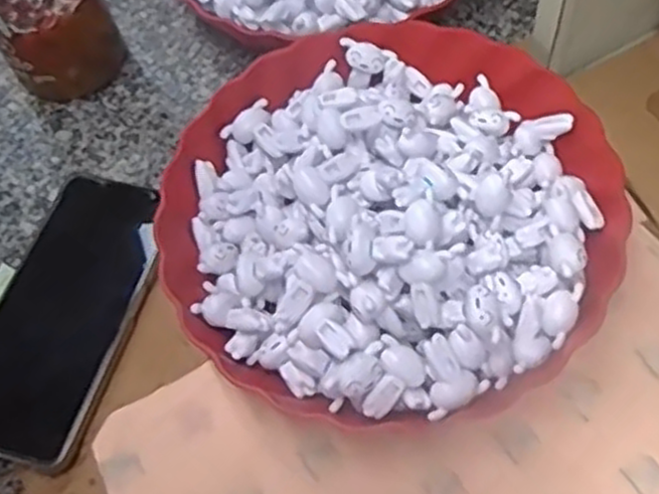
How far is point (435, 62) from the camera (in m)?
0.389
